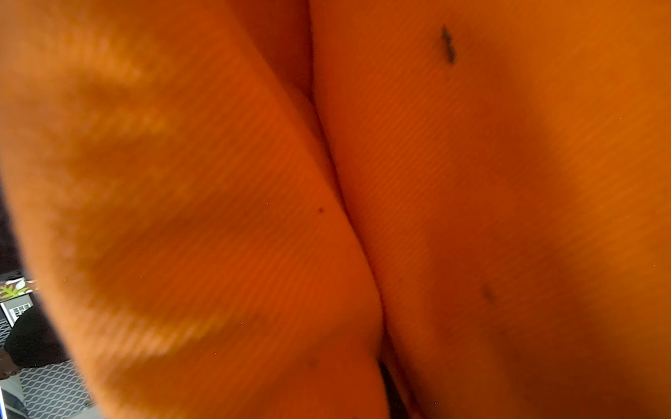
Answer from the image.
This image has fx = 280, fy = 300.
Find the depth of the spot at x=300, y=395. (in mm)
Answer:
70 mm
How far is the spot at x=377, y=34 from me, looking through this camera? (in mm)
Answer:
63 mm
Has the spot at x=381, y=34 got more than 88 mm of space between it and the camera?
Answer:
nope
how about the spot at x=597, y=38, is it farther than 28 mm from the camera
Answer:
yep
Distance between the spot at x=404, y=117 and the spot at x=300, y=395 please
(in mm)
Answer:
68 mm
